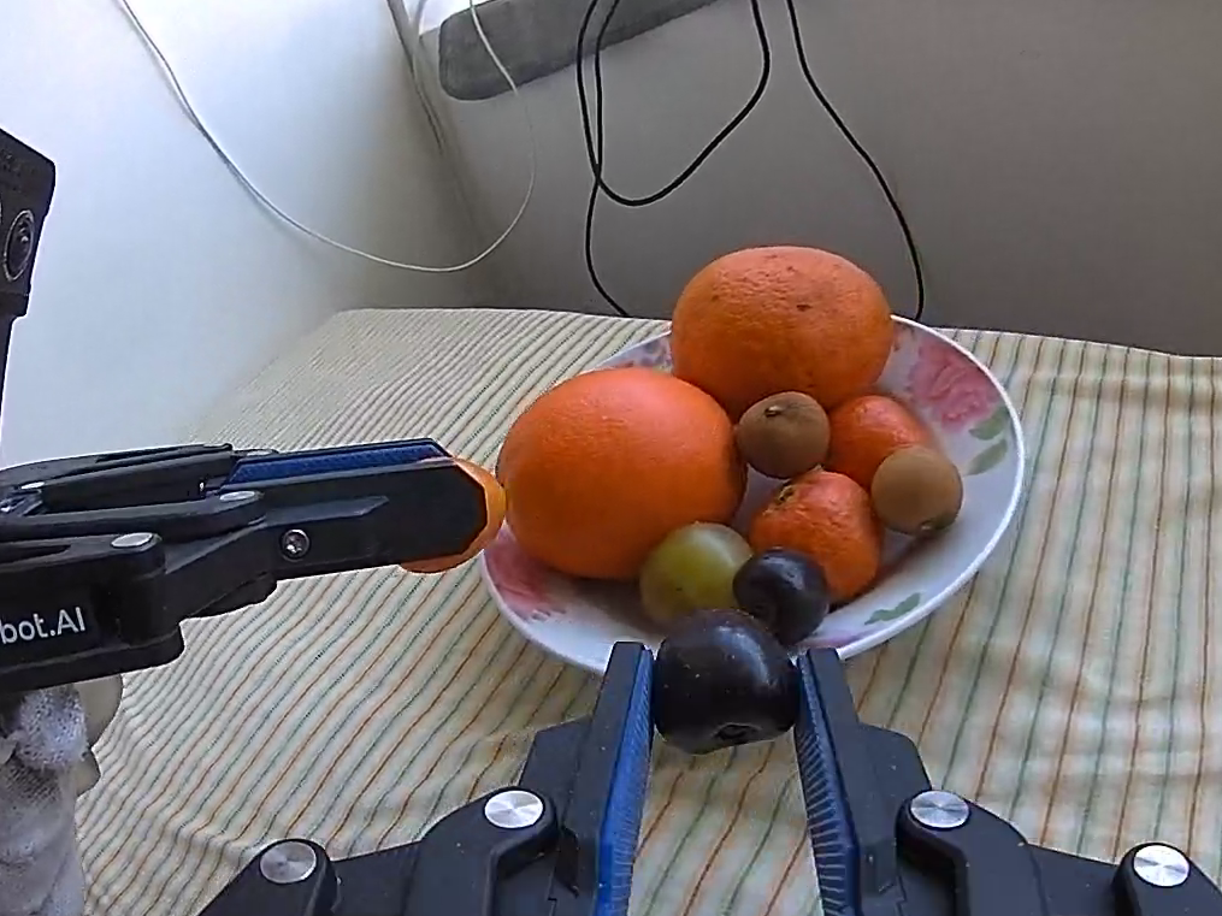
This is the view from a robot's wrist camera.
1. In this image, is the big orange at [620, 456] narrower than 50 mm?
No.
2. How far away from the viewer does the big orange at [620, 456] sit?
201 mm.
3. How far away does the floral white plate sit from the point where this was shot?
211 mm.
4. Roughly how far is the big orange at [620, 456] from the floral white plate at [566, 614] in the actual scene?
49 mm.
